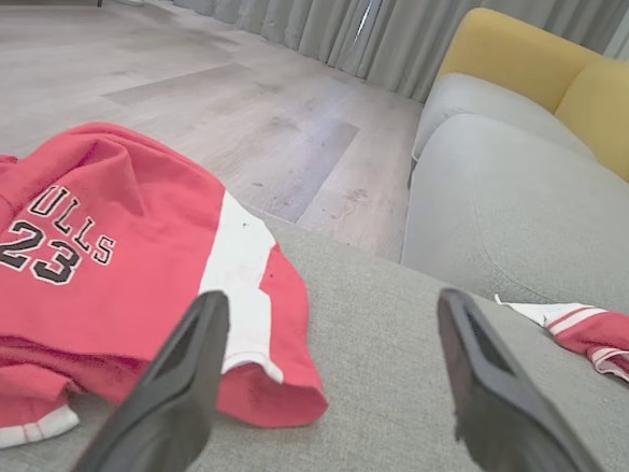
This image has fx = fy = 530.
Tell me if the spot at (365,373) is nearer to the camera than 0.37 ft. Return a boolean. False
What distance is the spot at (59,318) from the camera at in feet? 0.7 ft
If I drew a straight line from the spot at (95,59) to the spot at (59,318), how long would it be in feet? 6.4 ft
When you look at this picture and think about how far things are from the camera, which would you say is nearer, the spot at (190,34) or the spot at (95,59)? The spot at (95,59)
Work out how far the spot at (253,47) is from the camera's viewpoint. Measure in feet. 10.3 ft
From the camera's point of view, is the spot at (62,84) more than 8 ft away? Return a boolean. False
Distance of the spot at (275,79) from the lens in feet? 8.7 ft
